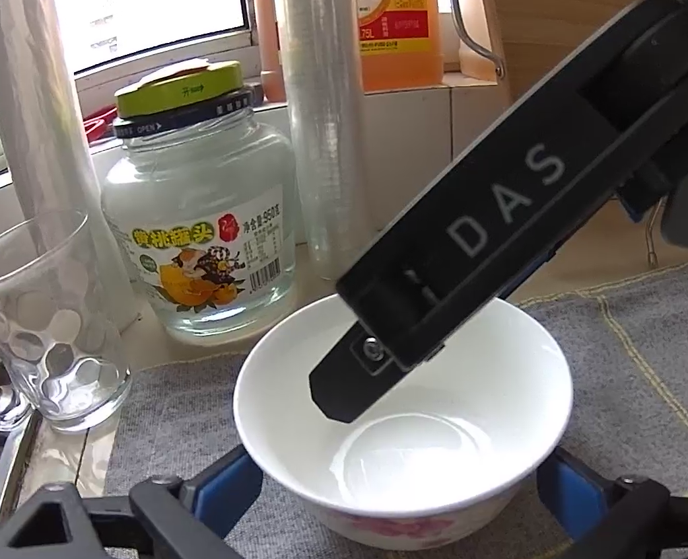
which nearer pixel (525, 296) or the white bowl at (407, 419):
white bowl at (407, 419)
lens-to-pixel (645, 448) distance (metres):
0.167
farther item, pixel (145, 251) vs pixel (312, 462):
pixel (145, 251)
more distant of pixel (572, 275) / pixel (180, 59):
pixel (180, 59)
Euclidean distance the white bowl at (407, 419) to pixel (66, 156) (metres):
0.236
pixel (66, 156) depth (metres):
0.248
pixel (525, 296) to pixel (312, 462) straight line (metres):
0.179
